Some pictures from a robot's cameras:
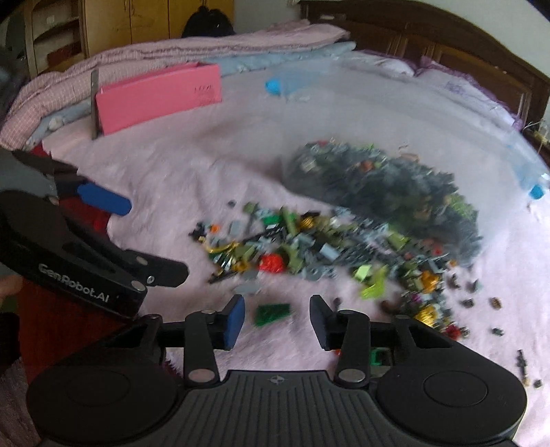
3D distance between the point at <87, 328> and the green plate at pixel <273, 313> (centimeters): 15.2
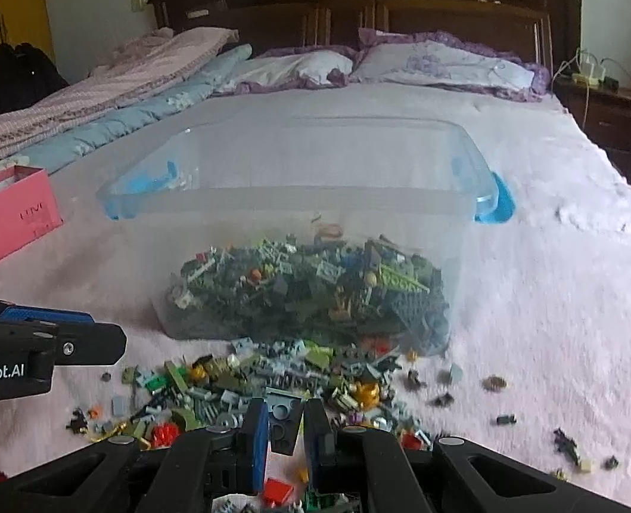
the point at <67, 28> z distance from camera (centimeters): 228.8
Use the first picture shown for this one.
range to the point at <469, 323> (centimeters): 17.6
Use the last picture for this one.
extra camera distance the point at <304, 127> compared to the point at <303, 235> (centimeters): 13.3
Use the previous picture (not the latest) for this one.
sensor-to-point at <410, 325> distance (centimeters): 8.0
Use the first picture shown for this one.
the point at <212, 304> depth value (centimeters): 18.7
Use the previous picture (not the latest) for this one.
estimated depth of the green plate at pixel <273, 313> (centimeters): 18.1
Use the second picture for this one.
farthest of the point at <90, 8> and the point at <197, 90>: point at <90, 8>
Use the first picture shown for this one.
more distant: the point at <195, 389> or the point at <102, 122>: point at <102, 122>
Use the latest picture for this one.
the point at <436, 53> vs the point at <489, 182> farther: point at <436, 53>
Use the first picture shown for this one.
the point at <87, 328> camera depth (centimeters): 15.4
